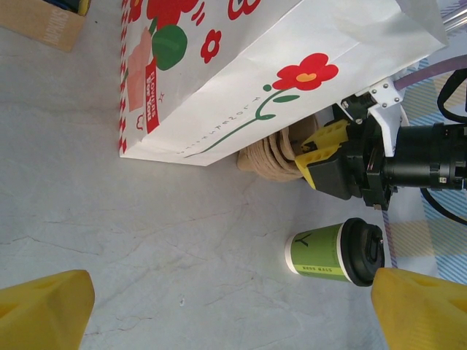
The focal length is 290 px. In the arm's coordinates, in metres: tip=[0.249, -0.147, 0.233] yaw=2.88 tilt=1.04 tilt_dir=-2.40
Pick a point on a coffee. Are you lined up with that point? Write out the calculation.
Coffee: pixel (336, 251)
Spot straight below the gripper: (60, 285)
Error right in the image ≈ 0.285 m
Error up in the image ≈ 0.038 m
Image right, in the arm's axes = (cos(yaw), sin(yaw)) = (cos(2.88), sin(2.88)) = (-0.966, 0.259)
Image up, in the arm's axes = (-sin(yaw), cos(yaw)) = (-0.259, -0.966)
Move = error right × image right + error up × image up = 0.285 × (-0.966, 0.259) + 0.038 × (-0.259, -0.966) = (-0.285, 0.037) m
Target = tip + move = (0.249, -0.147) + (-0.285, 0.037) = (-0.036, -0.110) m
Distance to move = √((-0.285)² + 0.037²) = 0.287 m
Lined up (within 0.02 m)? 0.287 ≥ 0.02, so no
